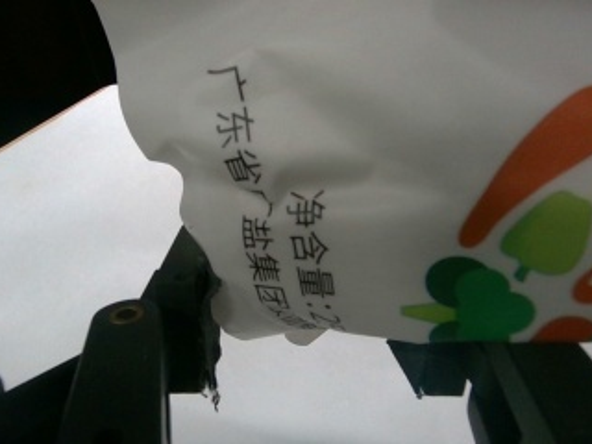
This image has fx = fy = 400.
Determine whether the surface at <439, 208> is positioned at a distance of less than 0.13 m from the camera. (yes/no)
Yes
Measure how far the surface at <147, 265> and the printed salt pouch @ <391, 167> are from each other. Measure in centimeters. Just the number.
22
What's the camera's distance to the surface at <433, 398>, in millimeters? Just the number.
179
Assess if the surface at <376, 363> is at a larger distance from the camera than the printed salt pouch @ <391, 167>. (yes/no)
Yes
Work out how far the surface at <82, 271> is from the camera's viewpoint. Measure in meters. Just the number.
0.25
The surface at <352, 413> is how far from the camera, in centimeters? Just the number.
17
